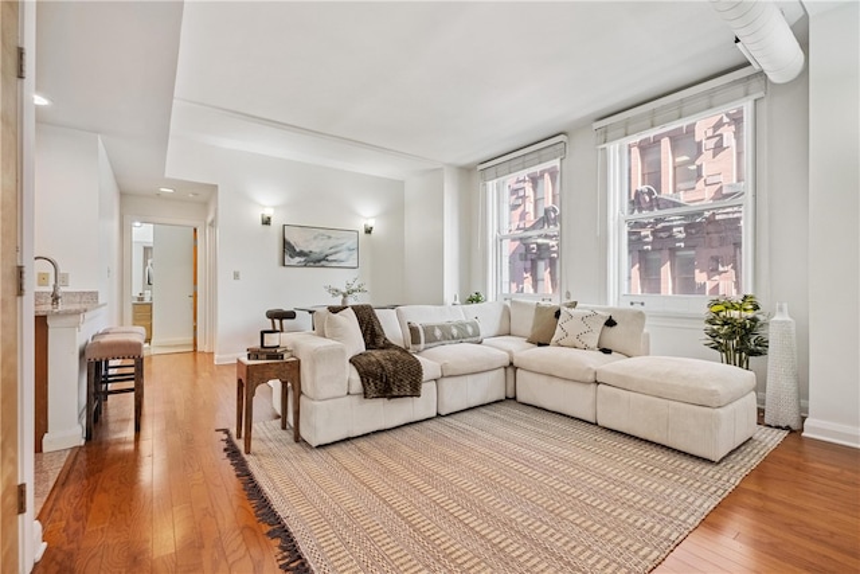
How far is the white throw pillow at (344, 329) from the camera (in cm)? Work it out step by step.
Edge pixels: (347, 307), (347, 358)
Physical span ≈ 36.9 cm
Span in the image = 358 - 307 = 51 px
Focal length ≈ 410 px
Distance from the camera = focal length × physical span / span in the image = 410 × 36.9 / 51 = 296.6 cm
